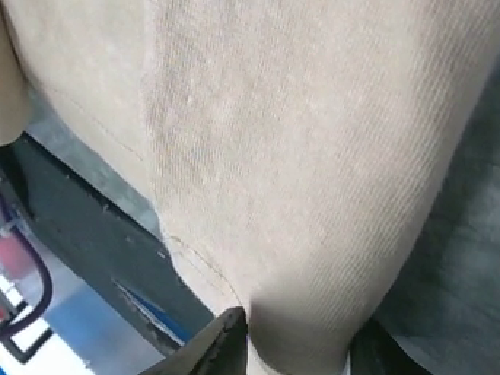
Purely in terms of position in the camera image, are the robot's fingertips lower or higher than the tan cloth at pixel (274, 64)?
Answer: lower
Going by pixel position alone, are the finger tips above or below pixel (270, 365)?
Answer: above
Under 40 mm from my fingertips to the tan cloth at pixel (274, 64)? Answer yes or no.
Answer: no
